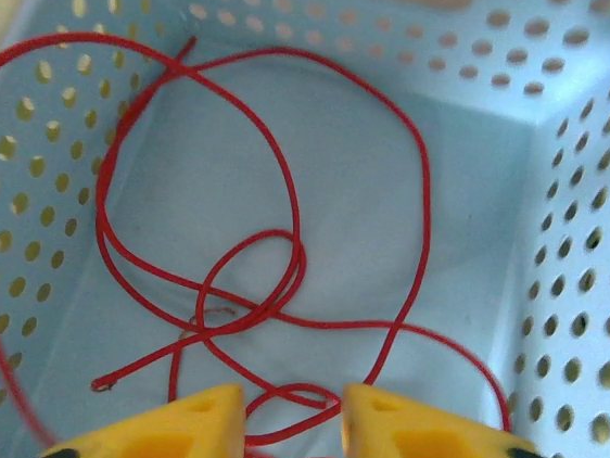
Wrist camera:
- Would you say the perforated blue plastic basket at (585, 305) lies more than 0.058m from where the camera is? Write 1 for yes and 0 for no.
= 1
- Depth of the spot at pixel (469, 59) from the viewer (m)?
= 0.19
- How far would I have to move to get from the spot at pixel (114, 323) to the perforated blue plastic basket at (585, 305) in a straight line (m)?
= 0.19
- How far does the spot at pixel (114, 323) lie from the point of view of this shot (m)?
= 0.19
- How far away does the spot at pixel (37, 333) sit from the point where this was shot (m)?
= 0.18
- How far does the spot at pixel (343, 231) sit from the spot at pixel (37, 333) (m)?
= 0.14
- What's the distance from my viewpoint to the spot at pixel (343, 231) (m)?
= 0.20
